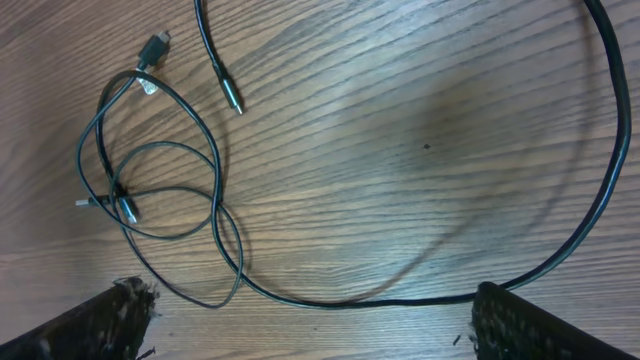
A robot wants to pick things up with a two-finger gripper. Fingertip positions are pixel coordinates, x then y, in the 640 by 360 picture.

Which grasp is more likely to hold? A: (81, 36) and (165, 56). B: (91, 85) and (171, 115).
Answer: B

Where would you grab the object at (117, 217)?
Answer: [[119, 58], [139, 104]]

